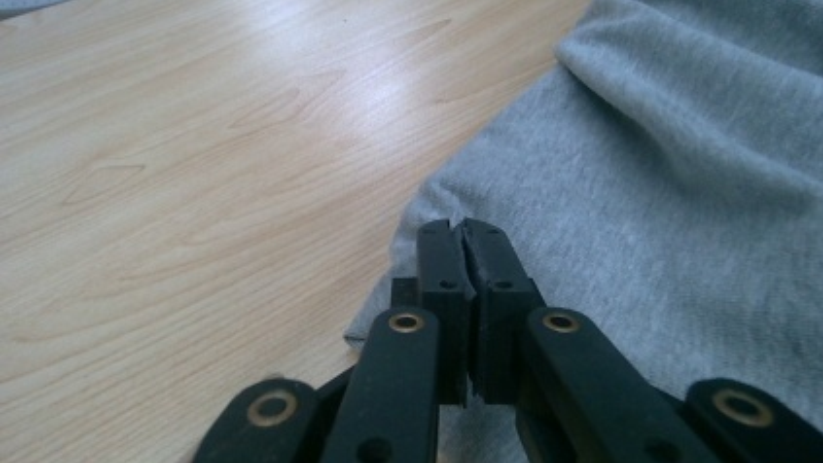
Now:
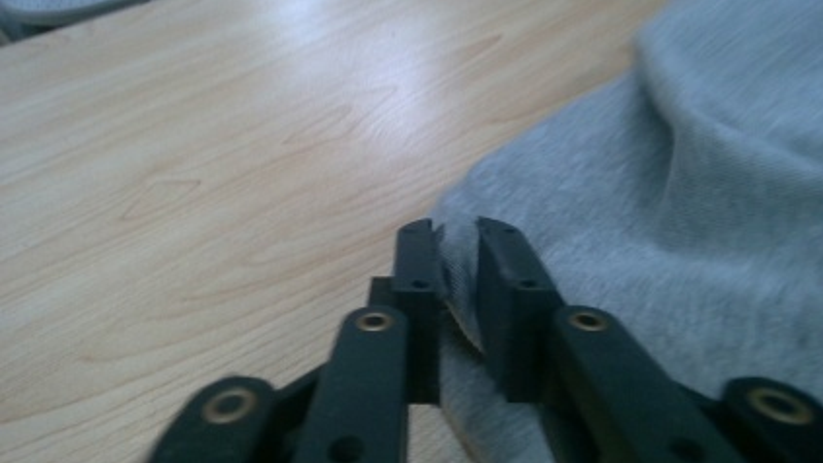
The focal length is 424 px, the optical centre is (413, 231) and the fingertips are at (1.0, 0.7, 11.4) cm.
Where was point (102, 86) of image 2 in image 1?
[47, 75]
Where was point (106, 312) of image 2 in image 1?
[42, 293]
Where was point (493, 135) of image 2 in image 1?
[437, 114]
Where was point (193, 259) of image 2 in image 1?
[134, 240]
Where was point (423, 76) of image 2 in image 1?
[371, 60]
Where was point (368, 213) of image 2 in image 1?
[310, 191]
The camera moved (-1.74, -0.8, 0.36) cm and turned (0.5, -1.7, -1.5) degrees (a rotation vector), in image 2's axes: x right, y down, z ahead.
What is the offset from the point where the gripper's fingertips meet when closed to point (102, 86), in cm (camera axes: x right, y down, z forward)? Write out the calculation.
In image 1: (47, 75)
Lens distortion: small
Without the rotation = (47, 75) rotated by (-0.5, 1.7, 1.5) degrees = (74, 74)
Shift in x = 74 - 102 = -28 px
Pixels from centre = 74 - 413 = -339 px
Depth = (focal length * move right - pixels from centre * move ahead) / shift = (424 * (-1.74) - (-339) * 0.36) / (-28) = (-737.76 - (-122.04)) / (-28) = -615.72 / (-28) = 22.0 cm
Right of the camera ~ -16.4 cm
Down from the camera ~ -7.6 cm
Offset = (right, down, depth) - fingertips = (-16.4, -7.6, 22.0) - (1.0, 0.7, 11.4) = (-17.4, -8.3, 10.6) cm
Between the fingers? no
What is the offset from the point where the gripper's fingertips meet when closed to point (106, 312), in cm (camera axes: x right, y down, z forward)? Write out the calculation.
In image 1: (42, 293)
Lens distortion: small
Without the rotation = (42, 293) rotated by (-0.5, 1.7, 1.5) degrees = (62, 286)
Shift in x = 62 - 106 = -44 px
Pixels from centre = 62 - 413 = -351 px
Depth = (focal length * move right - pixels from centre * move ahead) / shift = (424 * (-1.74) - (-351) * 0.36) / (-44) = (-737.76 - (-126.36)) / (-44) = -611.4 / (-44) = 13.9 cm
Right of the camera = (x - centre x) * depth / focal length = (106 - 413) * 13.9 / 424 = -10.1 cm
Down from the camera = (y - centre y) * depth / focal length = (312 - 231) * 13.9 / 424 = 2.7 cm
Offset = (right, down, depth) - fingertips = (-10.1, 2.7, 13.9) - (1.0, 0.7, 11.4) = (-11.1, 2.0, 2.5) cm
Between the fingers? no
